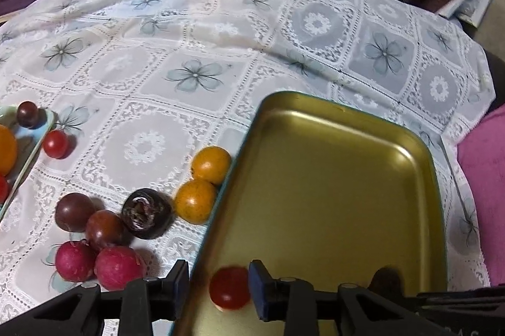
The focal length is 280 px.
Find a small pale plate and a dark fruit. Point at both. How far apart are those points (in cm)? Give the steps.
Small pale plate: pixel (28, 137), depth ≈ 31.5 cm
Dark fruit: pixel (146, 211), depth ≈ 23.3 cm
Gap in the image plane ≈ 22.0 cm
Depth gap = 31.5 - 23.3 = 8.2 cm
Straight-line distance = sqrt(gap in the image plane^2 + depth gap^2) = sqrt(22.0^2 + 8.2^2) = 23.5 cm
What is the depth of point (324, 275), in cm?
22.8
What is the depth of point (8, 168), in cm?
27.2
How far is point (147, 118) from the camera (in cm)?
31.3
